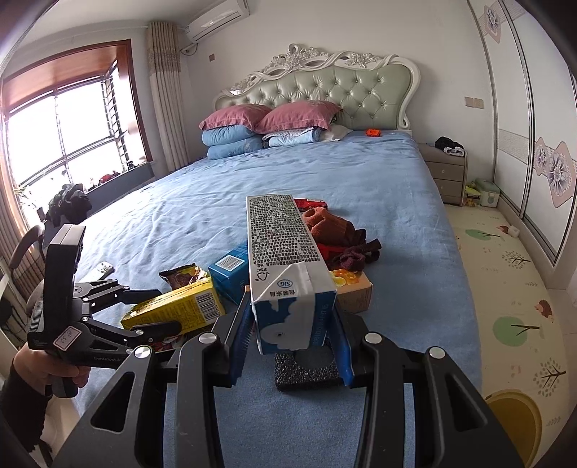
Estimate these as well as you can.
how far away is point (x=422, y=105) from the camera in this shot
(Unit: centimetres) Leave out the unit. 136.9
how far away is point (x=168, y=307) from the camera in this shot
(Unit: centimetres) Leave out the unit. 19.4
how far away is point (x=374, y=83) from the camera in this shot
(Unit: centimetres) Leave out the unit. 137.8
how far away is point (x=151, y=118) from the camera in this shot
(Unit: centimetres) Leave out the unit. 181.6
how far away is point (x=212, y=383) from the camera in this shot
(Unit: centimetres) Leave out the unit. 6.3
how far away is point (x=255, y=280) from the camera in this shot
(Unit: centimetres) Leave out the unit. 9.6
